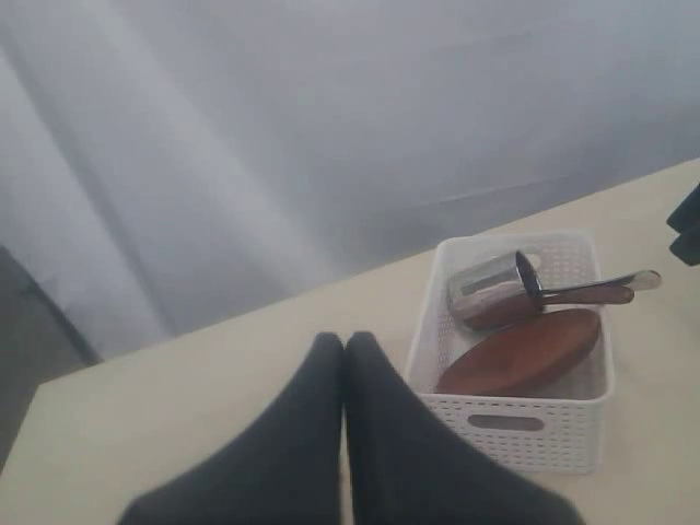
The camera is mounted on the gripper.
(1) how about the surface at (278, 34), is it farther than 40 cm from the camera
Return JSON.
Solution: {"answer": true}
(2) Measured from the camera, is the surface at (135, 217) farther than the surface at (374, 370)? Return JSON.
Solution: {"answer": true}
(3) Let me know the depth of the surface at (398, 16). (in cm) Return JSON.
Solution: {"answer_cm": 84.9}
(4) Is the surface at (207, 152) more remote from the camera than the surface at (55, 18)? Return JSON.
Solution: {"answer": true}
